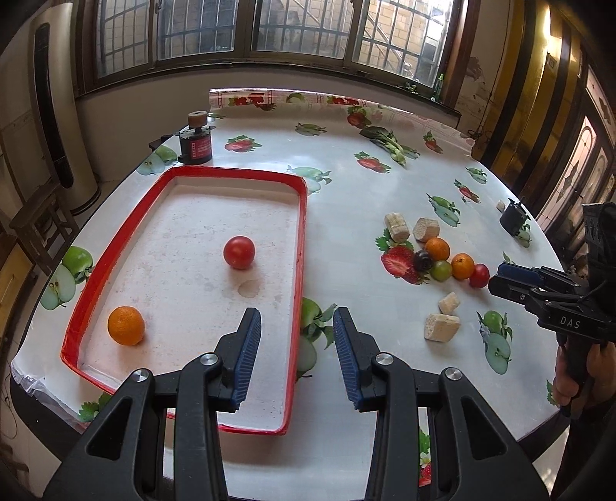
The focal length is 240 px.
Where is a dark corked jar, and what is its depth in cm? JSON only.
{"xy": [196, 145], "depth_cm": 34.9}
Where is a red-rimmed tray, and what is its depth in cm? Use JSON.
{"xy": [239, 172], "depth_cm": 31.8}
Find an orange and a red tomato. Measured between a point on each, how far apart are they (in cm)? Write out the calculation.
Orange: at (126, 326), depth ≈ 15.0 cm
Red tomato: at (239, 253), depth ≈ 22.2 cm
Offset across the image ≈ 10.3 cm
Depth offset = 22.2 − 15.0 = 7.2 cm
Straight-line distance = √(offset across the image² + depth offset²) = √(10.3² + 7.2²) = 12.6 cm
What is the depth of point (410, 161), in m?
0.504
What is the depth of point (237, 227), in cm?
27.7
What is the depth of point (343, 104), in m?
0.523
